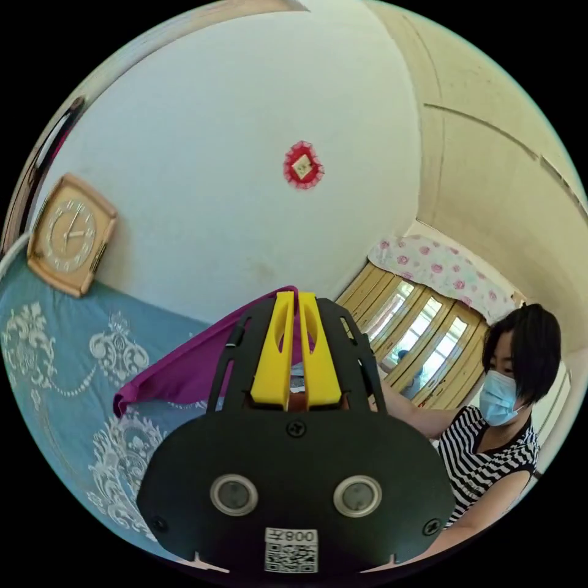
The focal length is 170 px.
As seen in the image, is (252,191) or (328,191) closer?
(252,191)

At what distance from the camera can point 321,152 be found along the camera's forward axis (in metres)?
0.949

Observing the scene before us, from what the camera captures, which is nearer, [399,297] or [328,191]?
[328,191]

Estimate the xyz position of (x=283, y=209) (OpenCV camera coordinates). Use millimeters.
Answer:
(-104, -624, 1094)

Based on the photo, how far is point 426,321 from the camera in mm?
1770

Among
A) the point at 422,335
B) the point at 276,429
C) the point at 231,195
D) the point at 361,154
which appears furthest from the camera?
the point at 422,335

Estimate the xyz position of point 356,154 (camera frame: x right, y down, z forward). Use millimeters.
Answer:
(501, -1239, 1100)

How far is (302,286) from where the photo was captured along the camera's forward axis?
1.761 m

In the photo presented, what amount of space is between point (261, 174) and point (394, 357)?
223.6 cm

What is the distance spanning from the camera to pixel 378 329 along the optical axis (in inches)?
80.70

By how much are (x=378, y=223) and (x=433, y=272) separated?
0.965 m

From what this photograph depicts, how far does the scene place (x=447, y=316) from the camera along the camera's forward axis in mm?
1632

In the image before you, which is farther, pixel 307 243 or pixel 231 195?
pixel 307 243

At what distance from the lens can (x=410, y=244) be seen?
6.864 ft

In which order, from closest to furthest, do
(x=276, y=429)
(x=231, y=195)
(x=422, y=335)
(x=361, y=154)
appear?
(x=276, y=429)
(x=231, y=195)
(x=361, y=154)
(x=422, y=335)

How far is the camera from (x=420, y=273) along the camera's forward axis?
190.1cm

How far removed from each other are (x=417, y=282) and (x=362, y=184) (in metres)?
1.383

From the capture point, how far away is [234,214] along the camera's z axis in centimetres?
90.7

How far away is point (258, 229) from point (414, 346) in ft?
6.826

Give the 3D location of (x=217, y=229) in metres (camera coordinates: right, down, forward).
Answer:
(-0.475, -0.411, 0.890)

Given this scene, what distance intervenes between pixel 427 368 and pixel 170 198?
269.3 cm

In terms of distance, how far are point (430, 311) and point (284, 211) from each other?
80.34 inches

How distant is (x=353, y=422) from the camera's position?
4.9 cm
